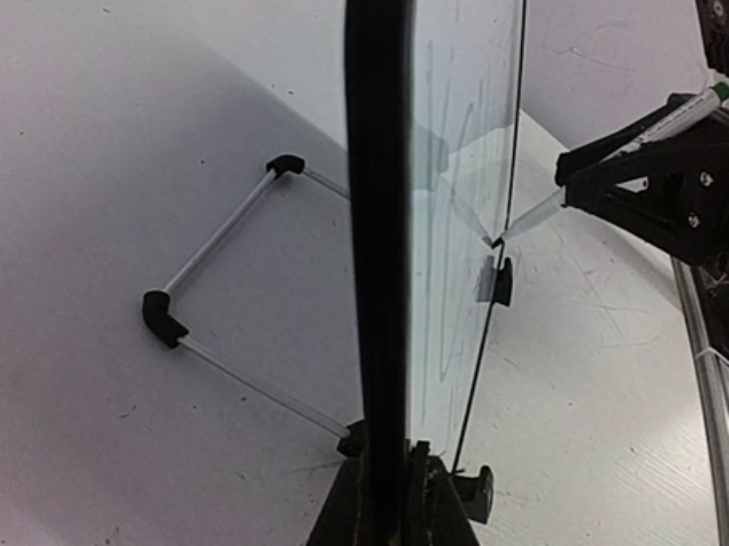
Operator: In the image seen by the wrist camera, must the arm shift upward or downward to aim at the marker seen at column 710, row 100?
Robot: up
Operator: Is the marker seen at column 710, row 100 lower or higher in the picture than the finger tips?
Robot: higher
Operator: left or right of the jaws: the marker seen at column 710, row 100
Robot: right
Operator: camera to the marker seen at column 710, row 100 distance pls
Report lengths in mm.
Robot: roughly 222 mm
